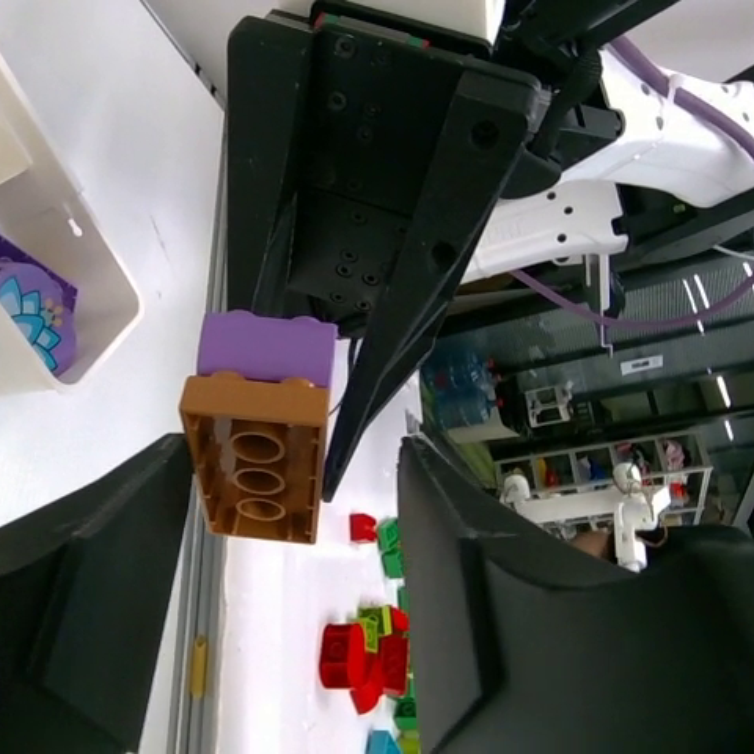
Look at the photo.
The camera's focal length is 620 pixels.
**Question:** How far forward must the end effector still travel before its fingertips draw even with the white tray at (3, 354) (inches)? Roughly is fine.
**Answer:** 5

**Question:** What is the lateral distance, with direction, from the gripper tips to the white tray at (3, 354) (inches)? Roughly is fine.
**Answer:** left 6

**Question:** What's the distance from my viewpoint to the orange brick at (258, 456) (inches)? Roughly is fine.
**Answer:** 6

